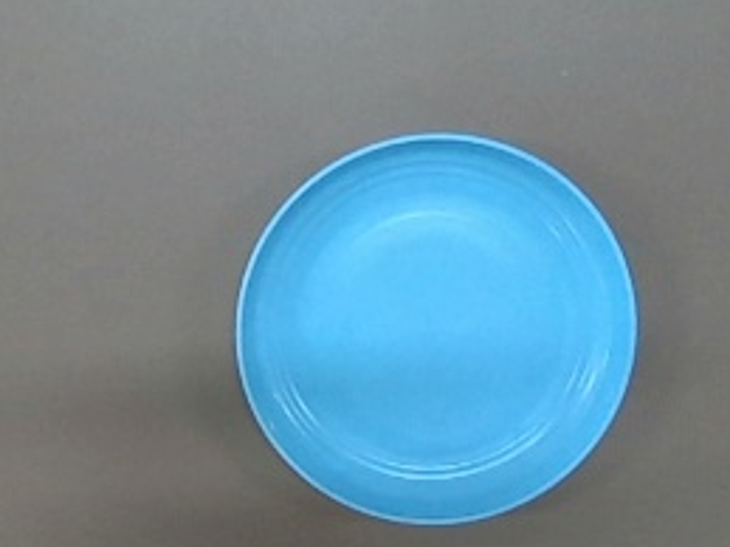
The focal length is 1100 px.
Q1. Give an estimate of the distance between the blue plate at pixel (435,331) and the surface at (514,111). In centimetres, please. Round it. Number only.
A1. 12

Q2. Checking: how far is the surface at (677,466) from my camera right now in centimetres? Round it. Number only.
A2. 58

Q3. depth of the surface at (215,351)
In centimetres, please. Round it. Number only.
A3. 57

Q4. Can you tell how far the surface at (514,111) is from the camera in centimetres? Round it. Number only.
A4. 56

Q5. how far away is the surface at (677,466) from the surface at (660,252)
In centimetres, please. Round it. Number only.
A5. 11

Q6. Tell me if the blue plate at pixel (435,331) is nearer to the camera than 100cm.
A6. Yes.

